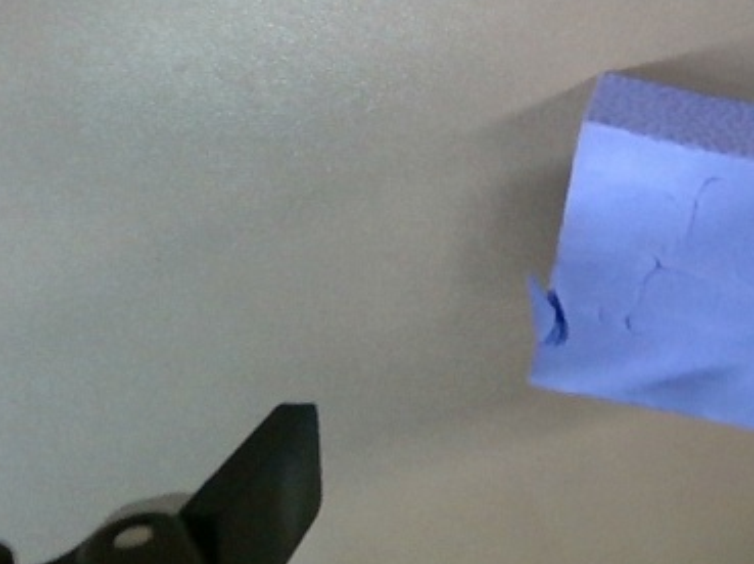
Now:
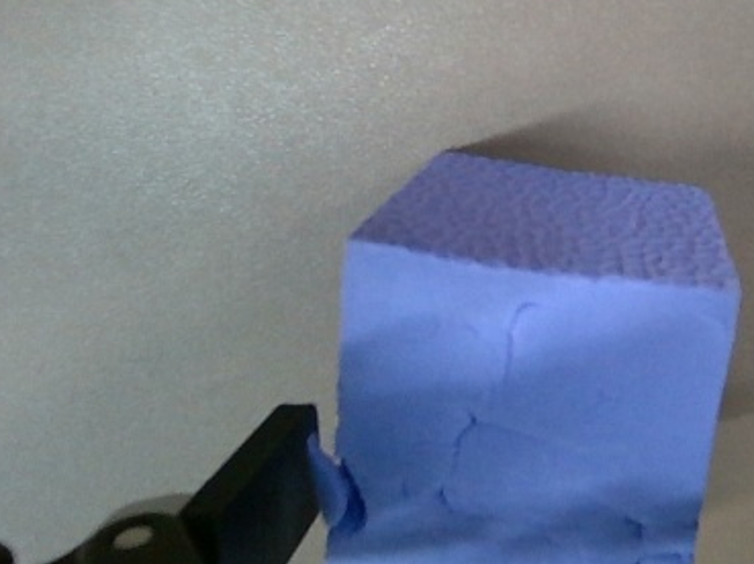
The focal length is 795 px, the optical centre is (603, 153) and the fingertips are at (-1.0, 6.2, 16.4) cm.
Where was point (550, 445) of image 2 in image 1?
[715, 287]
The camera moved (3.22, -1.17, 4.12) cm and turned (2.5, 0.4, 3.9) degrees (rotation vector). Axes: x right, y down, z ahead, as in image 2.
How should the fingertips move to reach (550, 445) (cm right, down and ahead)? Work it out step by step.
In image 1: (715, 287)
Lens distortion: small
With the camera's turn undone = (715, 287) rotated by (-2.5, -0.4, -3.9) degrees = (720, 315)
Disparity in x = 720 - 550 = 170 px
Pixels from centre = 720 - 603 = 117 px
Depth = (focal length * move right - pixels from centre * move ahead) / disparity = (795 * 3.22 - 117 * 4.12) / 170 = (2559.9 - 482.04) / 170 = 2077.86 / 170 = 12.2 cm
Right of the camera = (x - centre x) * depth / focal length = (550 - 603) * 12.2 / 795 = -0.8 cm
Down from the camera = (y - centre y) * depth / focal length = (445 - 153) * 12.2 / 795 = 4.5 cm
Offset = (right, down, depth) - fingertips = (-0.8, 4.5, 12.2) - (-1.0, 6.2, 16.4) = (0.2, -1.7, -4.2) cm
Between the fingers? no
